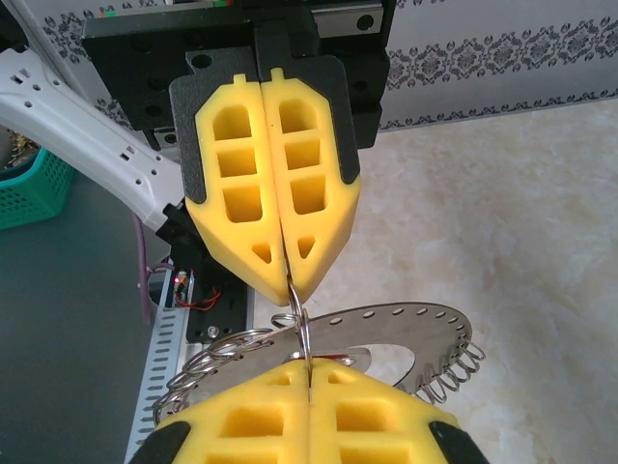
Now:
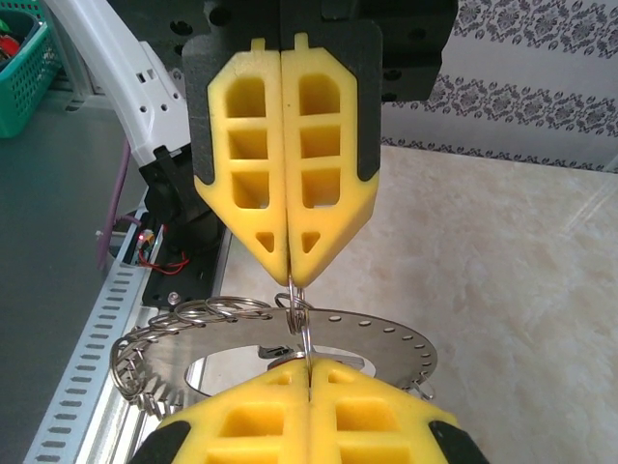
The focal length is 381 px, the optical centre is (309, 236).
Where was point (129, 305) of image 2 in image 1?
[177, 345]
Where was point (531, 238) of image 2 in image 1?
[560, 191]
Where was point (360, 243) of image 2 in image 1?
[378, 239]
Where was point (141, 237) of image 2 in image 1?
[176, 280]
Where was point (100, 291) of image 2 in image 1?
[151, 337]
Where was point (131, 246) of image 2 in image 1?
[170, 290]
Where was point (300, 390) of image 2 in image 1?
on the gripper
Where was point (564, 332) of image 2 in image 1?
[610, 286]
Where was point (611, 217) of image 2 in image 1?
out of view
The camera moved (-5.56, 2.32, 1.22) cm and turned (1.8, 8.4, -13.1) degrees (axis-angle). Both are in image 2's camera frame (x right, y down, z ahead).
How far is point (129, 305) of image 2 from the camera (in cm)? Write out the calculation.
Match in image 1: (177, 345)
Lens distortion: small
With the camera's turn undone = (177, 345) rotated by (-1.8, -8.4, 13.1) degrees = (84, 324)
Disparity in x = 84 - 129 = -45 px
Pixels from centre = 84 - 309 = -225 px
Depth = (focal length * move right - pixels from centre * move ahead) / disparity = (381 * (-5.56) - (-225) * 1.22) / (-45) = (-2118.36 - (-274.5)) / (-45) = -1843.86 / (-45) = 41.0 cm
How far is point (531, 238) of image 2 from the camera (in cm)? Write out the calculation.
Match in image 1: (560, 191)
Lens distortion: small
With the camera's turn undone = (560, 191) rotated by (-1.8, -8.4, 13.1) degrees = (489, 253)
Disparity in x = 489 - 531 = -42 px
Pixels from centre = 489 - 309 = 180 px
Depth = (focal length * move right - pixels from centre * move ahead) / disparity = (381 * (-5.56) - 180 * 1.22) / (-42) = (-2118.36 - 219.6) / (-42) = -2337.96 / (-42) = 55.7 cm
